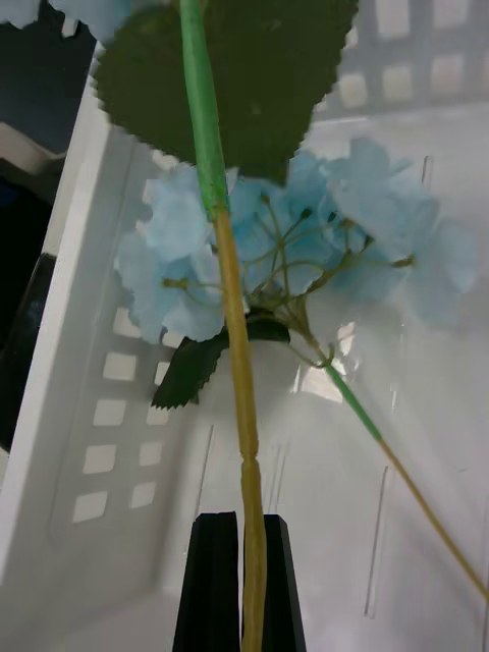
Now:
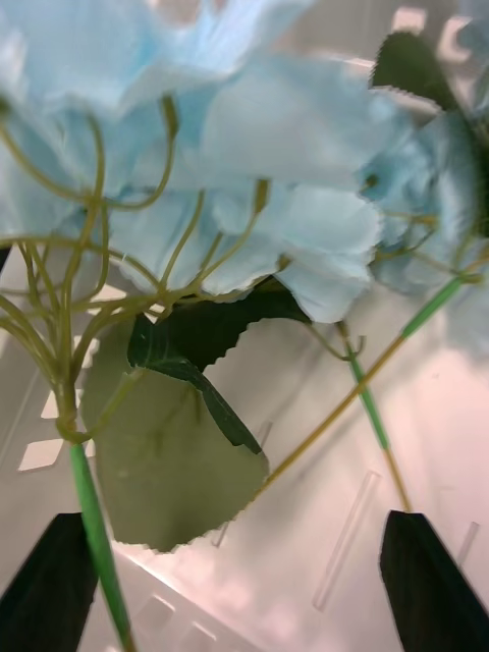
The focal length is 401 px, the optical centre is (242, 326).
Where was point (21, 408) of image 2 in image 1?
[63, 467]
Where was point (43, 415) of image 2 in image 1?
[82, 471]
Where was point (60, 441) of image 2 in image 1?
[103, 493]
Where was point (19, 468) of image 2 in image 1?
[73, 519]
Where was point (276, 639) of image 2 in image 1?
out of view
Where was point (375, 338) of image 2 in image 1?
[344, 345]
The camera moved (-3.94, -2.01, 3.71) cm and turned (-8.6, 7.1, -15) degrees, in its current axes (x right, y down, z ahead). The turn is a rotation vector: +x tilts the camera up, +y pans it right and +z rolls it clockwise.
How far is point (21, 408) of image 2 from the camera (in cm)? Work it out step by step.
In image 1: (63, 467)
Lens distortion: small
Without the rotation = (63, 467) rotated by (8.6, -7.1, 15) degrees = (-17, 352)
Shift in y = 352 - 408 = -56 px
Pixels from centre = 352 - 326 = 26 px
Depth = (focal length * move down - pixels from centre * move ahead) / shift = (401 * (-2.01) - 26 * 3.71) / (-56) = (-806.01 - 96.46) / (-56) = -902.47 / (-56) = 16.1 cm
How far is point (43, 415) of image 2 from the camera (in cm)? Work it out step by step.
In image 1: (82, 471)
Lens distortion: small
Without the rotation = (82, 471) rotated by (8.6, -7.1, 15) degrees = (2, 360)
Shift in y = 360 - 415 = -55 px
Pixels from centre = 360 - 326 = 34 px
Depth = (focal length * move down - pixels from centre * move ahead) / shift = (401 * (-2.01) - 34 * 3.71) / (-55) = (-806.01 - 126.14) / (-55) = -932.15 / (-55) = 16.9 cm
